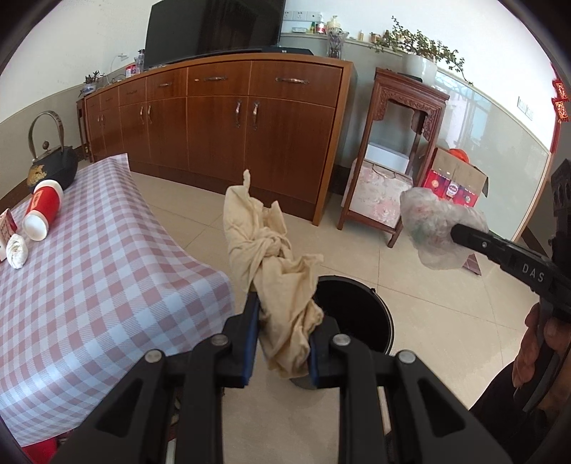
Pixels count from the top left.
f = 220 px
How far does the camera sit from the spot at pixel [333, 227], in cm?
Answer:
106.4
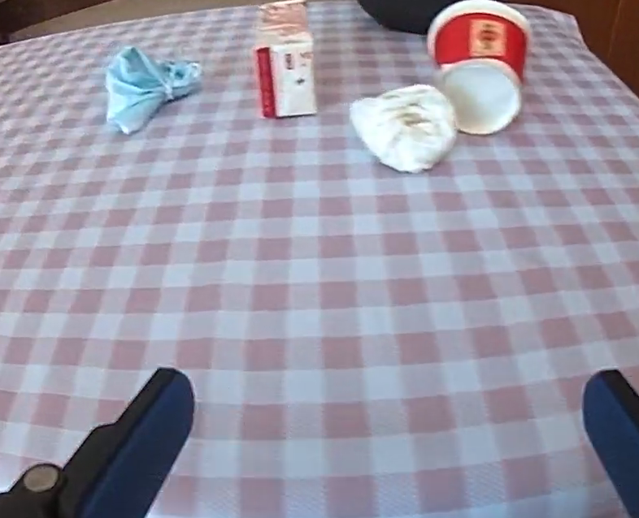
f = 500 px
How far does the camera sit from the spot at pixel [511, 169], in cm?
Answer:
26.3
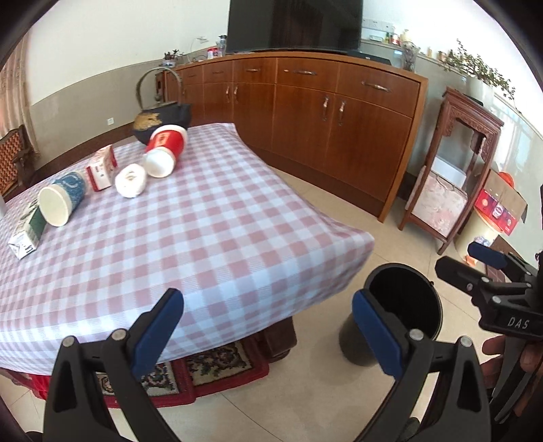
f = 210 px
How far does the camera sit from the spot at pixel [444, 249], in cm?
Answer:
78.1
